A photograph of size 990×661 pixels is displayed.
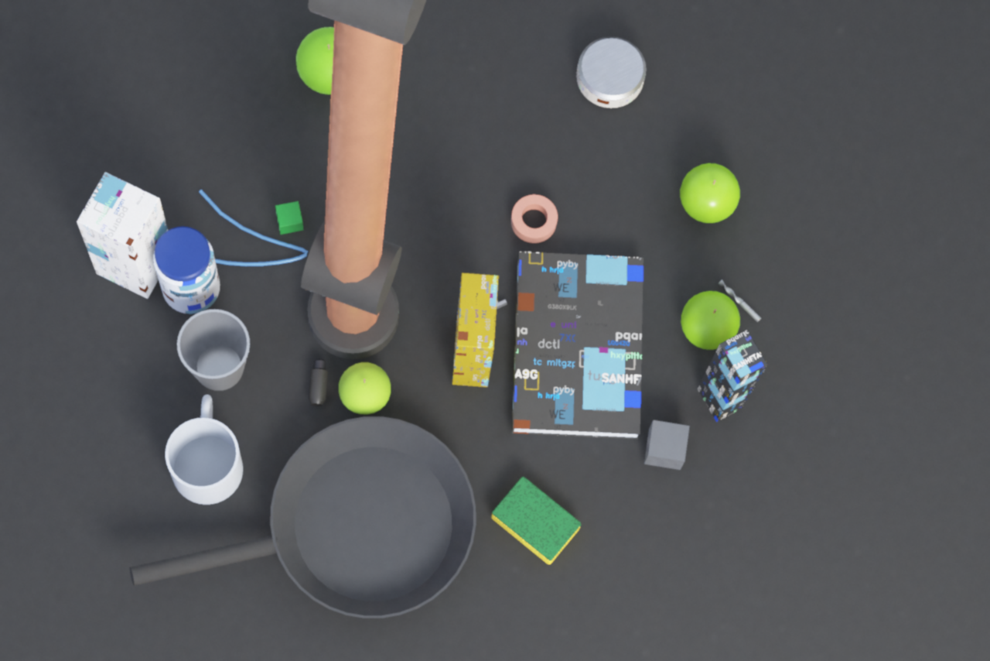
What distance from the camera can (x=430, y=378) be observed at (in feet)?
9.228

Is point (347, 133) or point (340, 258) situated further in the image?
point (340, 258)

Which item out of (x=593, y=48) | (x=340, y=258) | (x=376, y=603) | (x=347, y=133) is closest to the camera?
(x=347, y=133)

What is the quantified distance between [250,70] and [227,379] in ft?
1.403

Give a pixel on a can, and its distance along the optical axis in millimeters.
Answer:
[611, 72], 2900 millimeters

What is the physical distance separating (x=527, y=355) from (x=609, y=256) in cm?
16.1

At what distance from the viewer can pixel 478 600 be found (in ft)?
8.985

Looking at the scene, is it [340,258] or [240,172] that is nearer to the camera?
[340,258]

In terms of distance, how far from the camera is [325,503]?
275.9cm

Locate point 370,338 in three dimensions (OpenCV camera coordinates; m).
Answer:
(-0.149, 0.010, 2.787)

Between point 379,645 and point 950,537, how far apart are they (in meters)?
0.694

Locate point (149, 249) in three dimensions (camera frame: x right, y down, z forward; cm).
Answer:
(-40.4, -9.4, 272.3)

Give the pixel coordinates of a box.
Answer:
(123, 233)

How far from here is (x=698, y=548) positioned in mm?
2769

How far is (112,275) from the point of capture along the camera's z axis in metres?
2.798

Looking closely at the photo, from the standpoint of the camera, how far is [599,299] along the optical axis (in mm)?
2826

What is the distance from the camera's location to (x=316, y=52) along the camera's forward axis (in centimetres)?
284.7

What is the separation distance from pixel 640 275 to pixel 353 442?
1.328 feet

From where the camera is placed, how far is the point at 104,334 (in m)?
2.809
